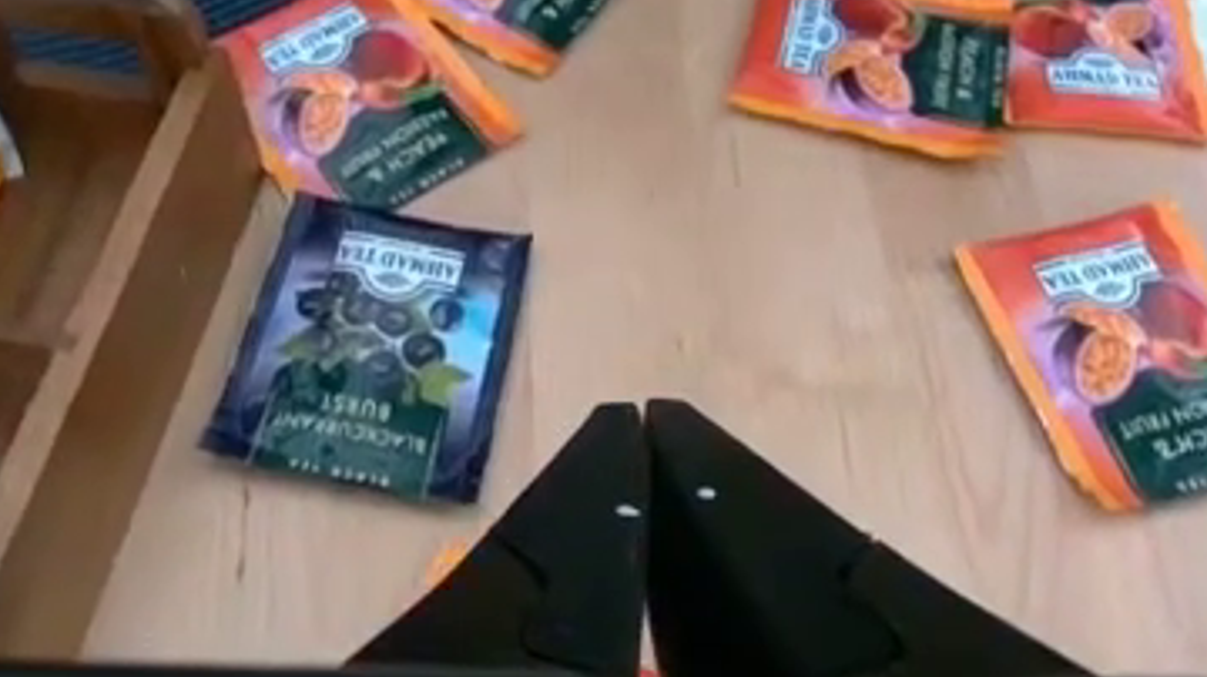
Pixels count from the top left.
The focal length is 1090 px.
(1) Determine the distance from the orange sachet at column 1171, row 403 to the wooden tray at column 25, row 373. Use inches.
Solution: About 10.4 in
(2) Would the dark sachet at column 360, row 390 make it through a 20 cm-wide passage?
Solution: Yes
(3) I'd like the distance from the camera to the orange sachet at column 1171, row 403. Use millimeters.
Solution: About 259 mm
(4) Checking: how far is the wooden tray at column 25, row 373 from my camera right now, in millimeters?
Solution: About 228 mm
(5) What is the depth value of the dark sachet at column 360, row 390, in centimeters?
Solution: About 25.7 cm
